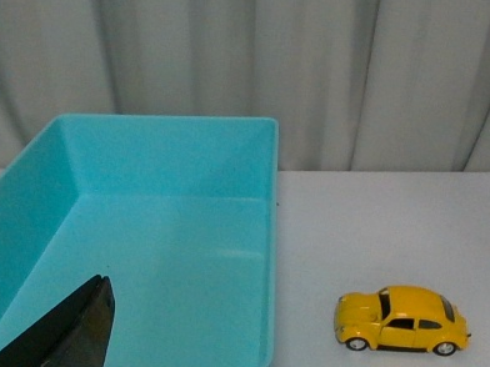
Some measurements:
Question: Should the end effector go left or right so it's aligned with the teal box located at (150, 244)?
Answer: Left.

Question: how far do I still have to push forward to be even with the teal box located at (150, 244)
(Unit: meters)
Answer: 0.329 metres.

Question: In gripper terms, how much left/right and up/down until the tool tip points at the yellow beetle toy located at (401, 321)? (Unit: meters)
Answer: Right by 0.100 metres, then down by 0.221 metres.

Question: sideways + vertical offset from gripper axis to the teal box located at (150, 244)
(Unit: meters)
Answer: Left by 0.121 metres, then down by 0.247 metres.

